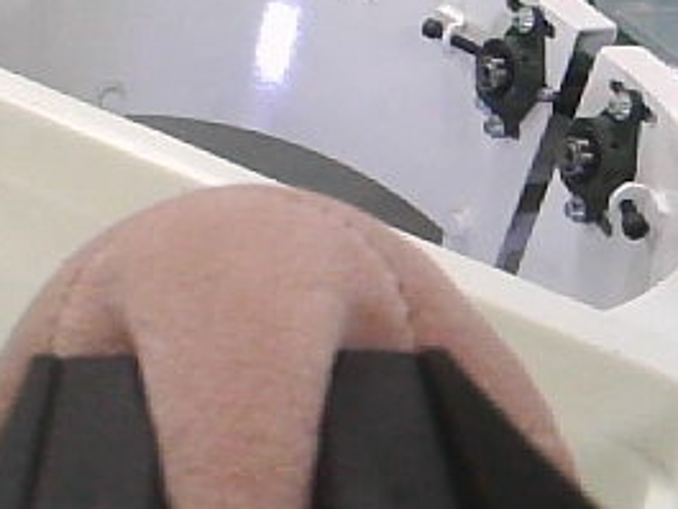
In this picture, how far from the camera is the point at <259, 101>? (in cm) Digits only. 114.7
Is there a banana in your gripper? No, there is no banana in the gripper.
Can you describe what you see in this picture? Two dark gripper fingers are at a rounded pinkish-tan object over a cream-coloured surface with a white edge, with black bolted fittings on pale machinery behind it.
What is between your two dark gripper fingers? A rounded, pinkish-tan object is between the fingers.
